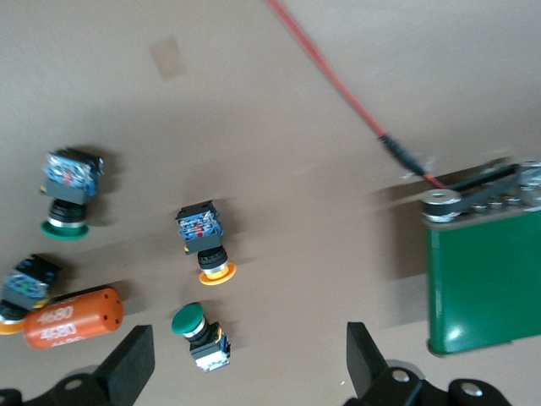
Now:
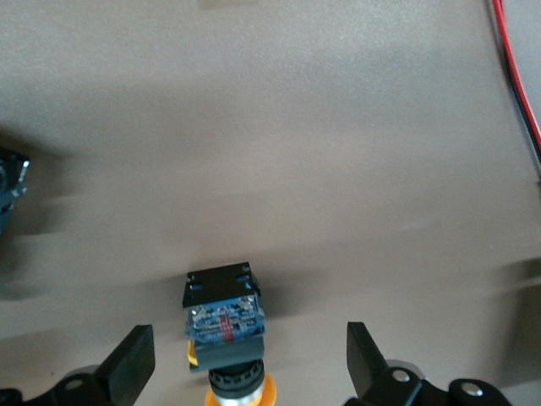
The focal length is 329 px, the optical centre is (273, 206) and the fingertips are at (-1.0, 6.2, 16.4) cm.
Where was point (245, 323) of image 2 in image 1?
[206, 226]
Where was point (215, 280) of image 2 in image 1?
[192, 208]
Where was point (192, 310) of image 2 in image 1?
[179, 221]
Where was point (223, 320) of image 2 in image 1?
[195, 226]
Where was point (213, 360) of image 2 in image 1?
[195, 247]
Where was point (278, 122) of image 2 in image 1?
[215, 124]
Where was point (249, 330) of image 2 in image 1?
[209, 230]
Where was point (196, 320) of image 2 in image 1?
[182, 226]
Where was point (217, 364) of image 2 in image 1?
[198, 249]
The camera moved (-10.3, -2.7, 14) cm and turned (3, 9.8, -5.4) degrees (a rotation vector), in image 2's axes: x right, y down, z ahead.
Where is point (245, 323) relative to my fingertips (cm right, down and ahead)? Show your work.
Match in image 1: (206, 226)
Lens distortion: small
Corrected for the turn = (206, 226) rotated by (-3, -9.8, 5.4) degrees = (142, 235)
Parallax in x = 142 − 245 = -103 px
Pixels from centre = 142 − 273 = -131 px
Depth = (focal length × move right − pixels from centre × move ahead) ÷ parallax = (329 × (-10.3) − (-131) × 14) ÷ (-103) = (-3388.7 − (-1834)) ÷ (-103) = -1554.7 ÷ (-103) = 15.1 cm
Right of the camera = (x − centre x) × depth ÷ focal length = (245 − 273) × 15.1 ÷ 329 = -1.3 cm
Down from the camera = (y − centre y) × depth ÷ focal length = (323 − 206) × 15.1 ÷ 329 = 5.4 cm
From the fingertips = (right, down, depth) − fingertips = (-1.3, 5.4, 15.1) − (-1.0, 6.2, 16.4) = (-0.3, -0.8, -1.3) cm
Is that point where the fingertips would close? yes
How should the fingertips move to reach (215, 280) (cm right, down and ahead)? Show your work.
Match in image 1: (192, 208)
Lens distortion: small
Corrected for the turn = (192, 208) rotated by (-3, -9.8, 5.4) degrees = (128, 215)
Parallax in x = 128 − 215 = -87 px
Pixels from centre = 128 − 273 = -145 px
Depth = (focal length × move right − pixels from centre × move ahead) ÷ parallax = (329 × (-10.3) − (-145) × 14) ÷ (-87) = (-3388.7 − (-2030)) ÷ (-87) = -1358.7 ÷ (-87) = 15.6 cm
Right of the camera = (x − centre x) × depth ÷ focal length = (215 − 273) × 15.6 ÷ 329 = -2.8 cm
Down from the camera = (y − centre y) × depth ÷ focal length = (280 − 206) × 15.6 ÷ 329 = 3.5 cm
From the fingertips = (right, down, depth) − fingertips = (-2.8, 3.5, 15.6) − (-1.0, 6.2, 16.4) = (-1.8, -2.7, -0.8) cm
Is that point where the fingertips would close? no
